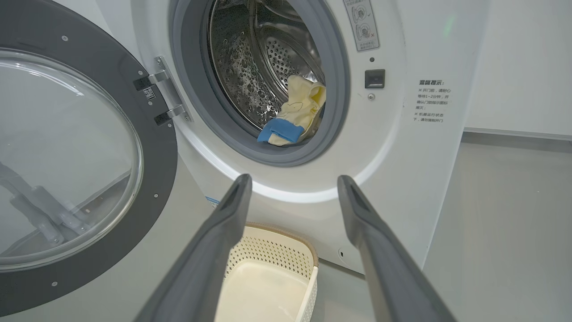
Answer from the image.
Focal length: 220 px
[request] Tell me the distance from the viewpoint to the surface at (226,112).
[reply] I'd estimate 46.5 cm.
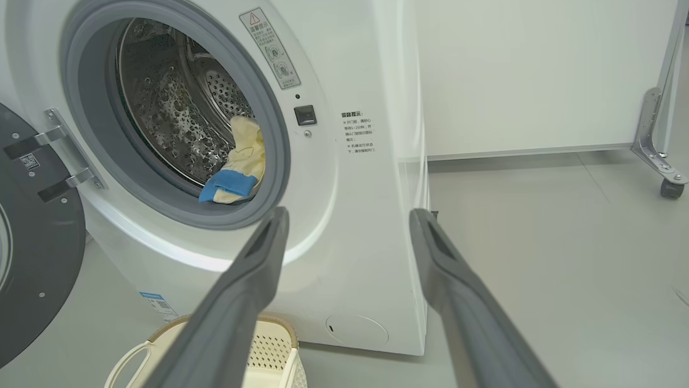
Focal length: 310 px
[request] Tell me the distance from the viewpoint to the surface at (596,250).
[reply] I'd estimate 64.3 cm.
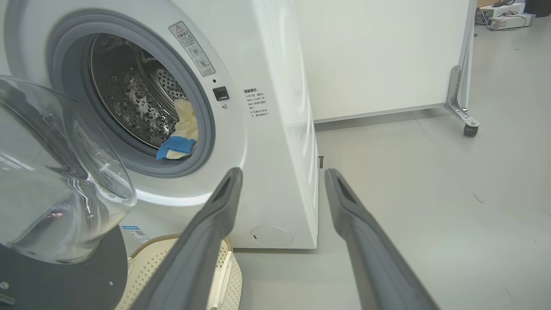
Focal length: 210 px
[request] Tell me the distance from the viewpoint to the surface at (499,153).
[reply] I'd estimate 65.1 cm.
